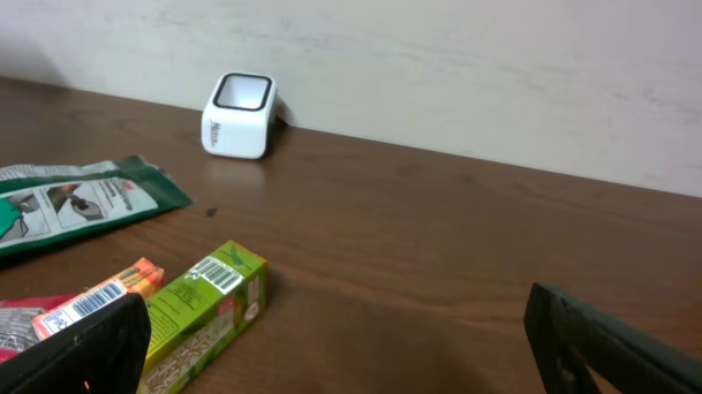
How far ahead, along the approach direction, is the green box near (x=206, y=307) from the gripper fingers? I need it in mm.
Approx. 103 mm
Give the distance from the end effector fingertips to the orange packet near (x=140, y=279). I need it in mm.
Approx. 194 mm
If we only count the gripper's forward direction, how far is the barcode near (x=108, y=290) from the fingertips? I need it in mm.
Approx. 108 mm
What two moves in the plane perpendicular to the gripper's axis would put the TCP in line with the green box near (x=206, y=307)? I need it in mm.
Left: 75 mm, then down: 90 mm
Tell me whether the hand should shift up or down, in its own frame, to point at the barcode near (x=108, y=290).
Down
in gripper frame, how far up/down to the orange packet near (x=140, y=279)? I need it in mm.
Down: 85 mm
